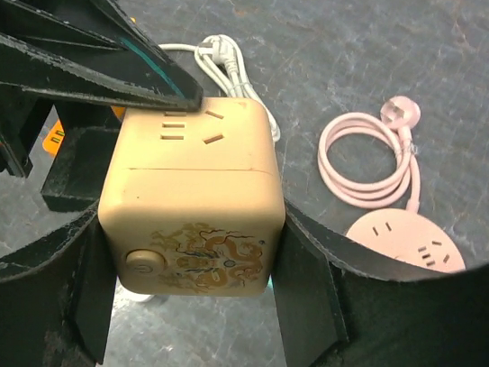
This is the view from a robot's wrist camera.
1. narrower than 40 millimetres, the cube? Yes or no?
No
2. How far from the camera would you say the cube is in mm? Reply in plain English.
From the viewpoint of this photo, the cube is 102 millimetres away.
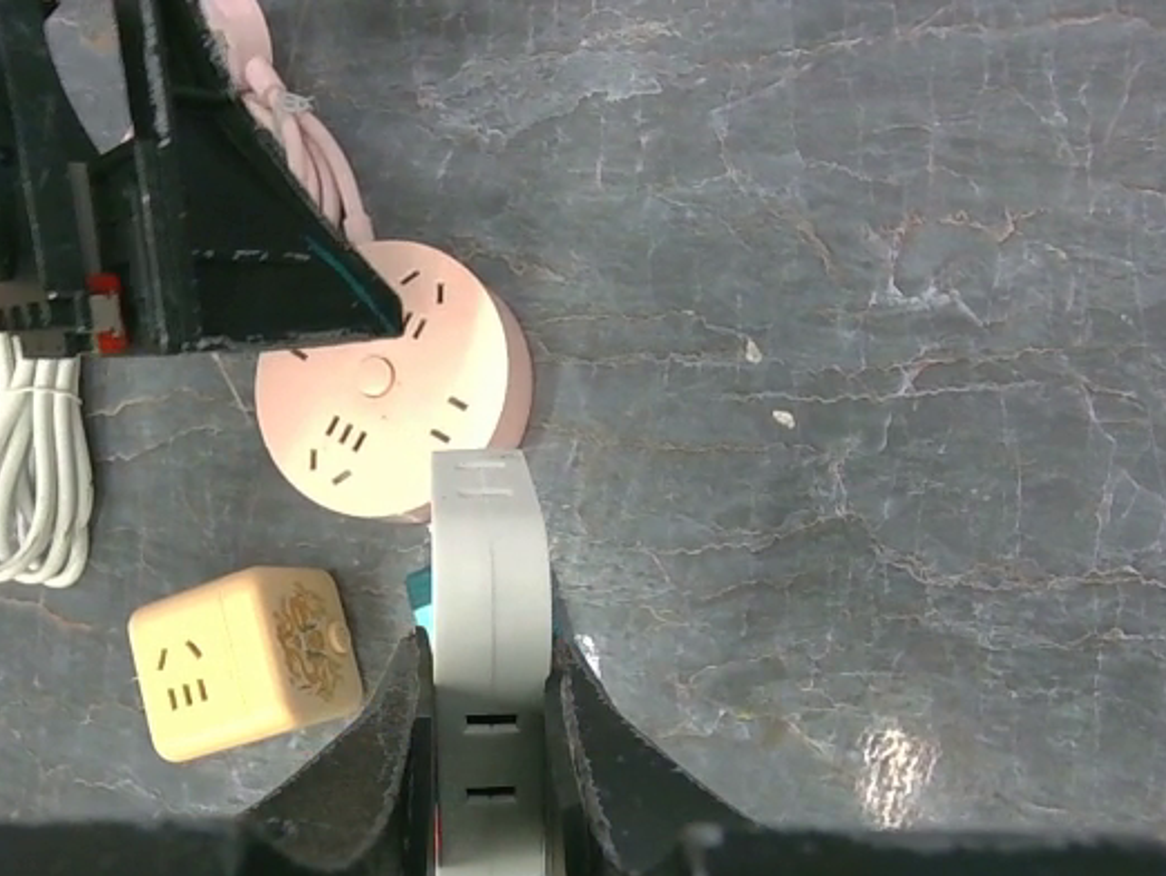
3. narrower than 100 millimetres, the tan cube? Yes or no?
Yes
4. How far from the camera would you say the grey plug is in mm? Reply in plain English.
From the viewpoint of this photo, the grey plug is 121 millimetres away.
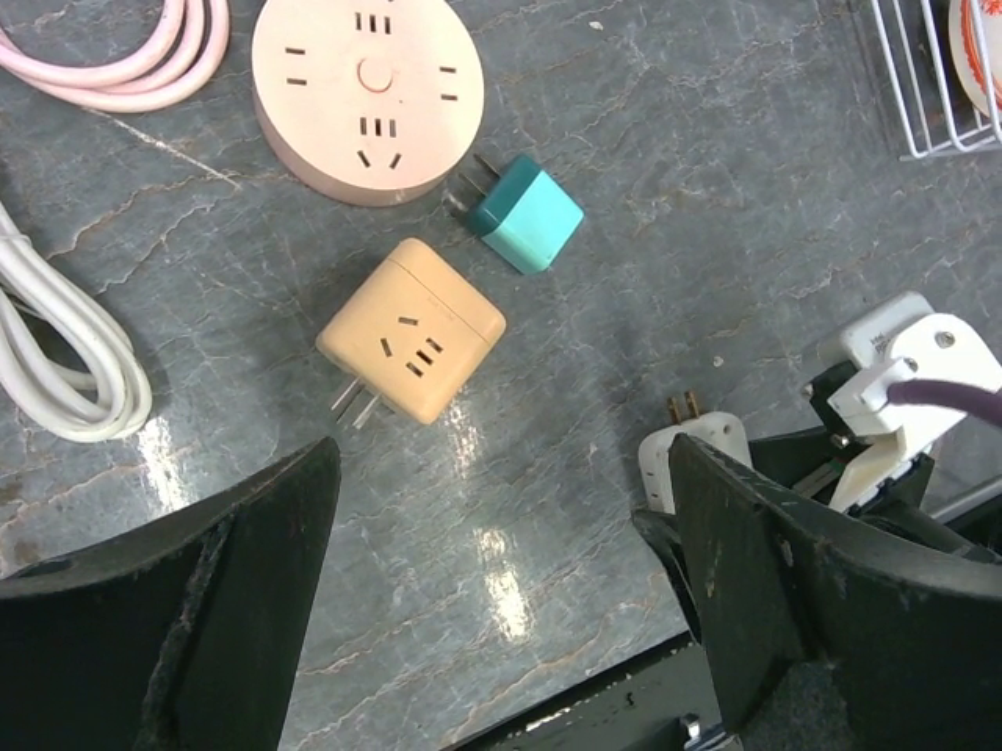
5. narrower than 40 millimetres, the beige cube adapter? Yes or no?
No
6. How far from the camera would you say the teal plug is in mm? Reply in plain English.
From the viewpoint of this photo, the teal plug is 295 millimetres away.
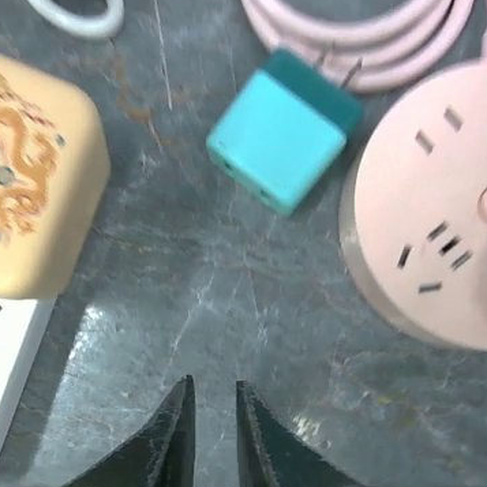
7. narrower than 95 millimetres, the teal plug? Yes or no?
Yes
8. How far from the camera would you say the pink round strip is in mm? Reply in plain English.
From the viewpoint of this photo, the pink round strip is 180 millimetres away.
